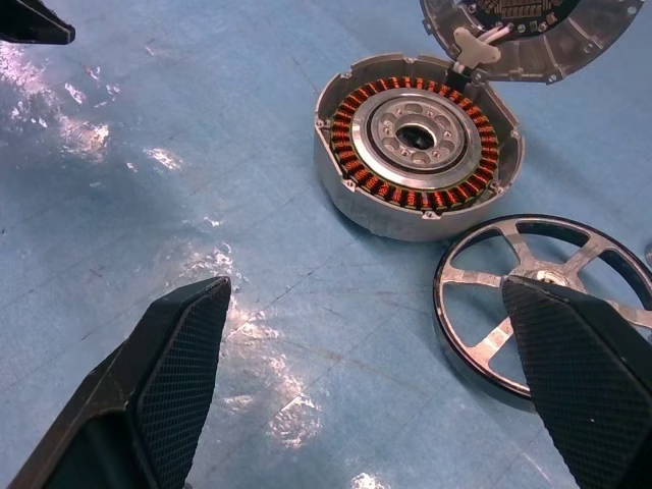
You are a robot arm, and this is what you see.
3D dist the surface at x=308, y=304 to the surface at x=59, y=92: 0.183 meters
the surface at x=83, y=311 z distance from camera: 0.170 meters
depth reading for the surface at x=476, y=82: 0.192 meters
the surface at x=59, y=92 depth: 0.220 meters
